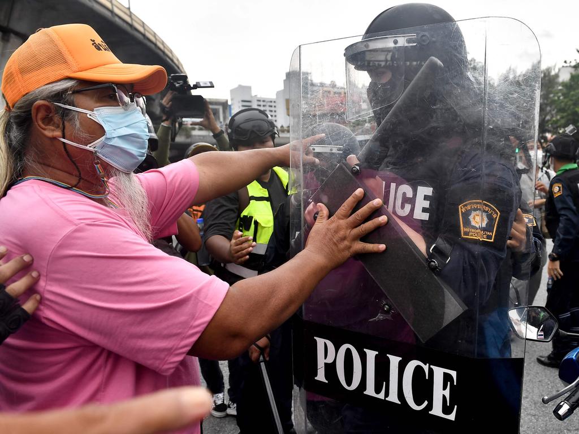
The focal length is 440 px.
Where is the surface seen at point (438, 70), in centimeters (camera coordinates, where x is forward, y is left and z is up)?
(118, -40, 40)

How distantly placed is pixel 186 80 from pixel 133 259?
3.68m

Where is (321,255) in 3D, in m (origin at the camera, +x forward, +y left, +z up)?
(1.24, -0.09, -0.11)

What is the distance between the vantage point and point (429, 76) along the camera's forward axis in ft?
3.93

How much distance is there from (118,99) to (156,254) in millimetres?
586

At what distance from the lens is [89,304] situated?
104 cm

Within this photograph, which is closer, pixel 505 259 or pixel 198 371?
pixel 505 259

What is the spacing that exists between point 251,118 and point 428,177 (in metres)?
2.17

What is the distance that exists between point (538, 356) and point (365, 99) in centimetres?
378

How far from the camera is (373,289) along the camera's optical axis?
1.34 metres

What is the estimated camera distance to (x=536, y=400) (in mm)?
3389

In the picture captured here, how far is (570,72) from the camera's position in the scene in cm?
3588

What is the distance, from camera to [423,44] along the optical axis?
1.21 meters

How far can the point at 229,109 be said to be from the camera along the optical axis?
17.0 metres

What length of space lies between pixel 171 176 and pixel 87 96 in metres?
0.51

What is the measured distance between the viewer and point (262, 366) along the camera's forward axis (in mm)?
2365

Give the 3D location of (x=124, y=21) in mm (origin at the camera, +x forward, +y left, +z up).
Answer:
(12742, 4843, 5737)

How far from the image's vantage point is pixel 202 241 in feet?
10.7

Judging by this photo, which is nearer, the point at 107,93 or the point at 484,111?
the point at 484,111

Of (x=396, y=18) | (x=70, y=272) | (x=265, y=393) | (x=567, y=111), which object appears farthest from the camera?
(x=567, y=111)

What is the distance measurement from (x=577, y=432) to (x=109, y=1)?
519 inches

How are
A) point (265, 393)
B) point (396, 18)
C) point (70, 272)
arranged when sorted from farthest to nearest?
point (265, 393)
point (396, 18)
point (70, 272)

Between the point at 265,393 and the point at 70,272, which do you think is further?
the point at 265,393
